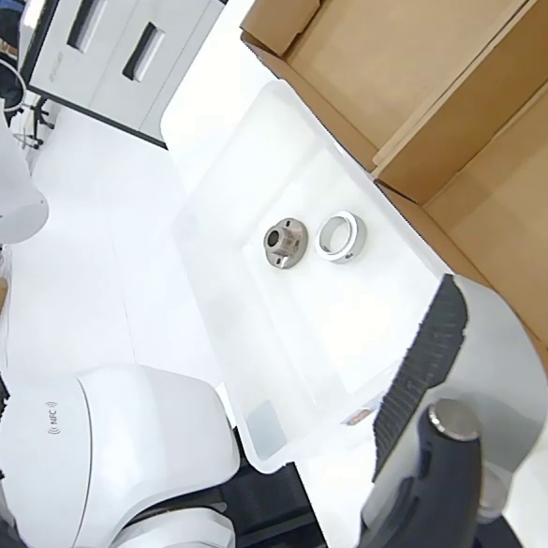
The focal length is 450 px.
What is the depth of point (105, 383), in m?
0.530
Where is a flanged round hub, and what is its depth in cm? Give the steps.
Location: (286, 242)
Opposite edges: (285, 218), (285, 269)
Span in pixels = 269 - 218 = 51 px
Actual span ≈ 5.4 cm
Depth = focal length × actual span / span in pixels = 450 × 5.4 / 51 = 47.6 cm
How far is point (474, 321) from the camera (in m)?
0.085
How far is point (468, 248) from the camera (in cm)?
33.3
